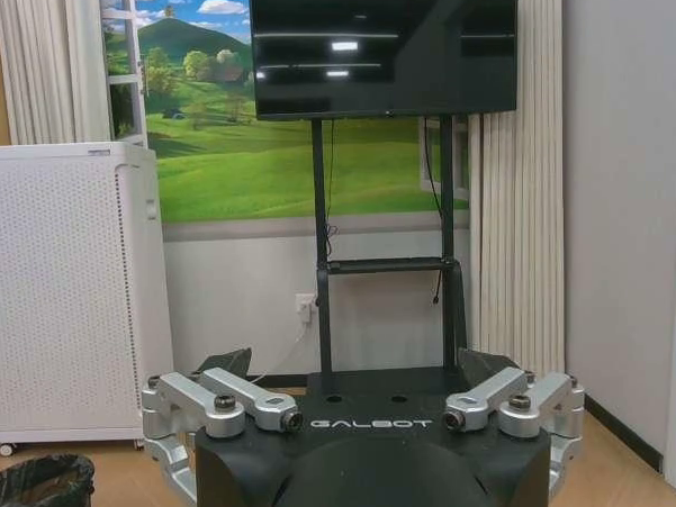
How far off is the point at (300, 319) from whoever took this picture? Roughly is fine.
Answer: I'd say 199 centimeters.
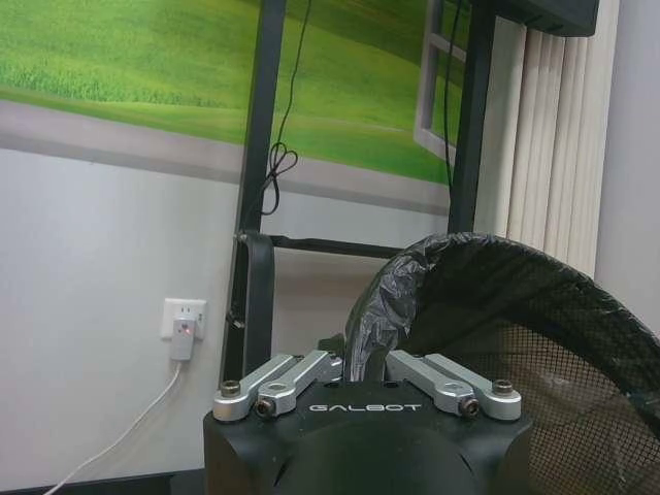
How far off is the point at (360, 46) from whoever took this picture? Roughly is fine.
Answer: I'd say 98 centimeters.
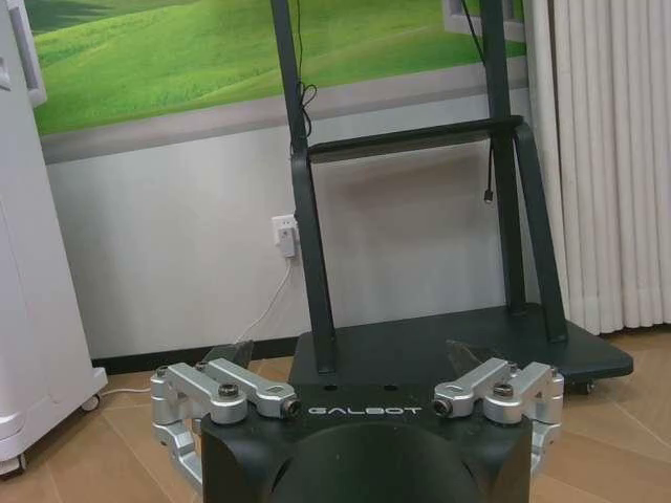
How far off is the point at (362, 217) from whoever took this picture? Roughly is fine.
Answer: I'd say 121 centimeters.
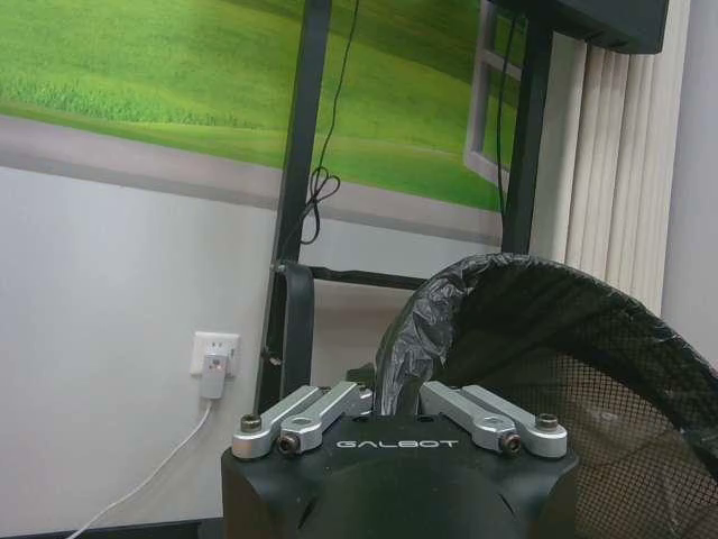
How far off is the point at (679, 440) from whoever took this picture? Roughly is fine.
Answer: I'd say 25 centimeters.
